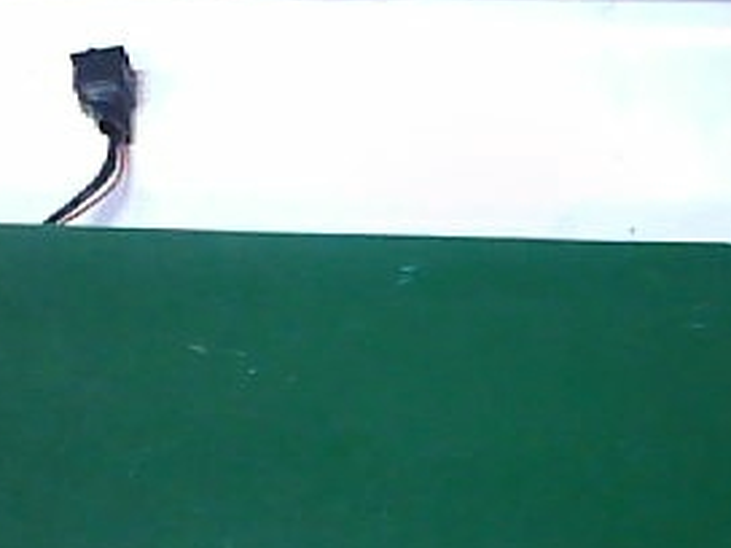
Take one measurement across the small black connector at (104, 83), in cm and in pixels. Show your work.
Actual size: about 3.3 cm
Endpoints: (104, 49), (104, 132)
Size in the image = 132 - 49 = 83 px
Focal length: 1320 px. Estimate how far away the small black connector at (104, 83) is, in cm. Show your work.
Depth = focal length * actual size / size in the image = 1320 * 3.3 / 83 = 52.5 cm
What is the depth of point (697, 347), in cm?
34.5
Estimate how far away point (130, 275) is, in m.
0.370
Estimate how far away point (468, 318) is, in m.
0.355
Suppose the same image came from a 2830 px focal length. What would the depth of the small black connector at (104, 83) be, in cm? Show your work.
Depth = focal length * actual size / size in the image = 2830 * 3.3 / 83 = 112.5 cm
